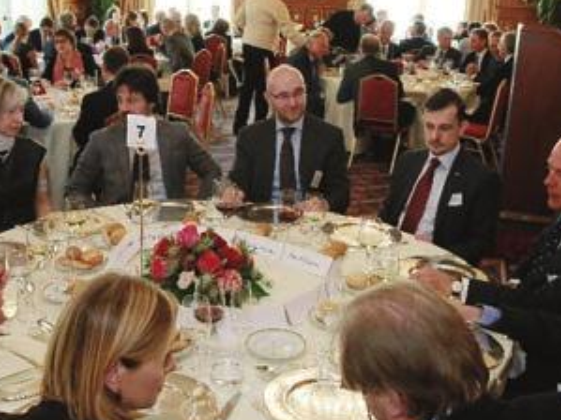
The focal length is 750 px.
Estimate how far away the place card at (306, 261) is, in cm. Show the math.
Edge pixels: (284, 248), (331, 266)
True size ≈ 16.7 cm
Apparent size = √((331 - 284)² + (266 - 248)²) = 50 px
Depth = focal length · true size / apparent size = 750 · 16.7 / 50 = 250.5 cm
